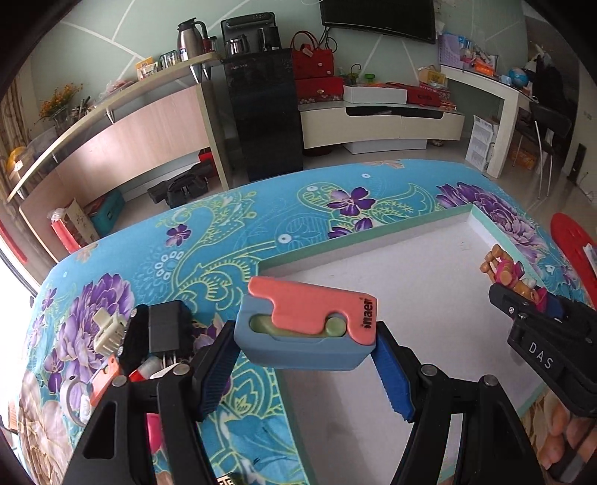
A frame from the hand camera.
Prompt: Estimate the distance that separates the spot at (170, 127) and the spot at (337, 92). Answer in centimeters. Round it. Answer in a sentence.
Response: Taking depth into account, the spot at (170, 127) and the spot at (337, 92) are 99 cm apart.

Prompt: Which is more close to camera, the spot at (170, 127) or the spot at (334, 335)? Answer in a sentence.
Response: Of the spot at (170, 127) and the spot at (334, 335), the camera is closer to the spot at (334, 335).

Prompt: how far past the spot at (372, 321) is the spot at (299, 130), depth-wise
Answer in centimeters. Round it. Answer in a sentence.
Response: Measured from the camera, the spot at (299, 130) sits behind the spot at (372, 321) by 94 cm.

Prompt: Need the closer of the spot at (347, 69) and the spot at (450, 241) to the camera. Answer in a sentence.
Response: From the camera's viewpoint, the closer of the spot at (347, 69) and the spot at (450, 241) is the spot at (450, 241).

